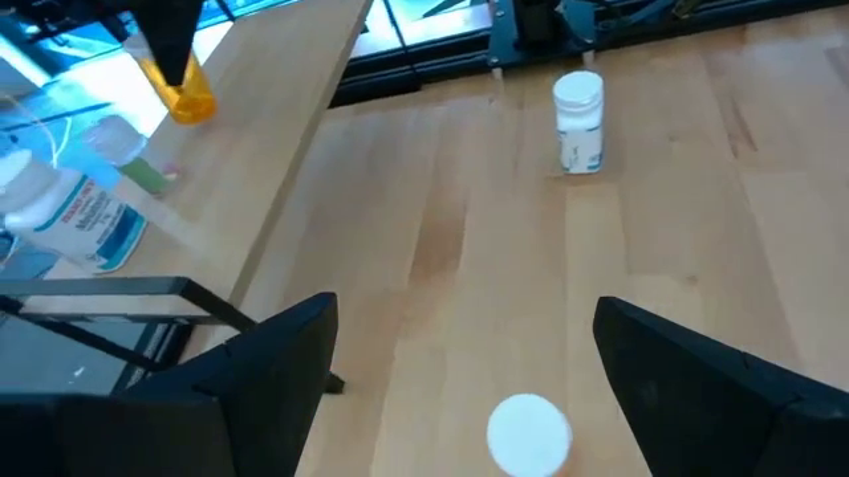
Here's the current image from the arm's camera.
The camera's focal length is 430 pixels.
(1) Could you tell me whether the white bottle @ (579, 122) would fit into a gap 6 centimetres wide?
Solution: Yes.
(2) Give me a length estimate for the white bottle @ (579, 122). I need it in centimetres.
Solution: Looks like 9.3 centimetres.
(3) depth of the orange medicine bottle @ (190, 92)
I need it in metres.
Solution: Estimated at 0.358 metres.
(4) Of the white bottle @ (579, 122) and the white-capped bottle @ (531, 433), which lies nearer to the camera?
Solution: The white-capped bottle.
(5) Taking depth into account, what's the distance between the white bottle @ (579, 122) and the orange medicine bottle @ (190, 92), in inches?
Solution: It comes to 13.0 inches.
